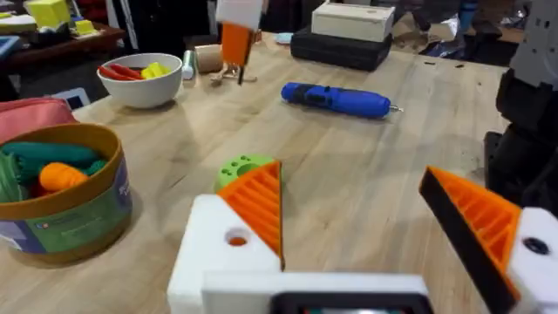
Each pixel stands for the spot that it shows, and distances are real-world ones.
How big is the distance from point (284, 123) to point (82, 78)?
10.139 feet

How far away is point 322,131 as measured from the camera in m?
0.55

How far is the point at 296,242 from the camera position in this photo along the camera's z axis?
0.36 m

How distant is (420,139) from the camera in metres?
0.53

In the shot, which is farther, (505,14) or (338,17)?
(505,14)

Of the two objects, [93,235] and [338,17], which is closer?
[93,235]

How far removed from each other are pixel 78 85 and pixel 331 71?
283.0cm

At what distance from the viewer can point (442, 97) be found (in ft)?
2.17

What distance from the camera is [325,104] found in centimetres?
59.4

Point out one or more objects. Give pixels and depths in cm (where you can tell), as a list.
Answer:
- bucket [61,205]: 28.1 cm
- white bowl [139,78]

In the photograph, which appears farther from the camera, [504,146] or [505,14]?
[505,14]

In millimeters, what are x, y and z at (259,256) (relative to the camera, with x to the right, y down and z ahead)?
(-7, 38, 126)

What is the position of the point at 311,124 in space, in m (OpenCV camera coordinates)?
(0.063, -0.064, 0.568)

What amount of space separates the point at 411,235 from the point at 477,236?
0.23 metres

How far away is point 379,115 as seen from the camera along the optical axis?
22.33 inches

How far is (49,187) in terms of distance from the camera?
309 millimetres

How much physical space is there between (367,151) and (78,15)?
1642 mm

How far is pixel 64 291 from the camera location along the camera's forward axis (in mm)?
307
